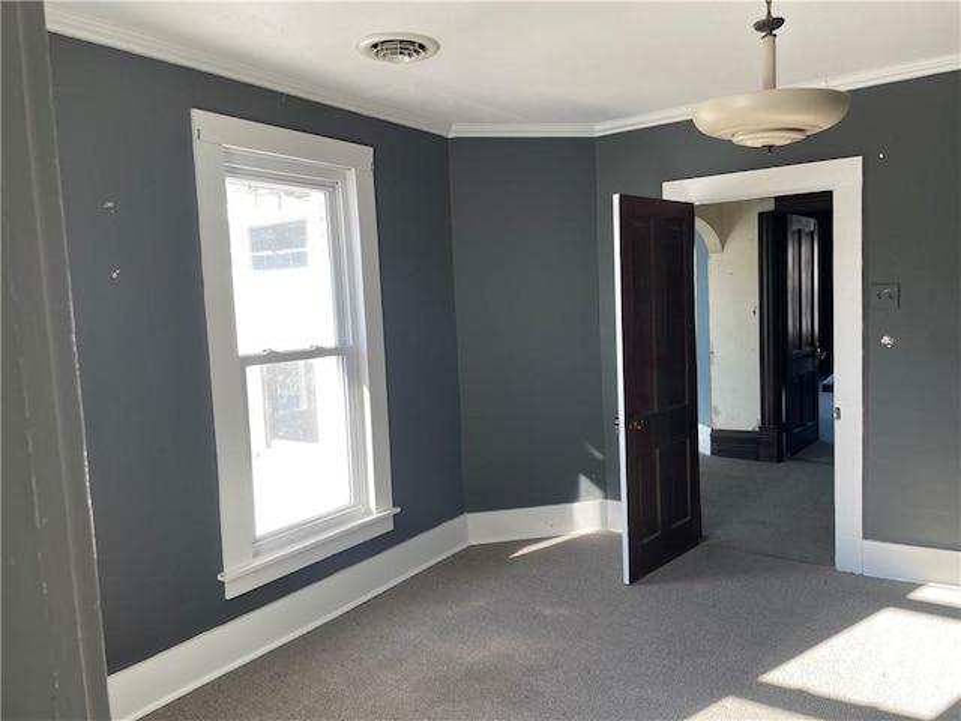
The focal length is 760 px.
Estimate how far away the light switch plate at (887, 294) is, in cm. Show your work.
Endpoints: (871, 295), (900, 295)
Real size: about 14.6 cm
Size in the image = 900 - 871 = 29 px
Distance = focal length * real size / size in the image = 760 * 14.6 / 29 = 382.6 cm
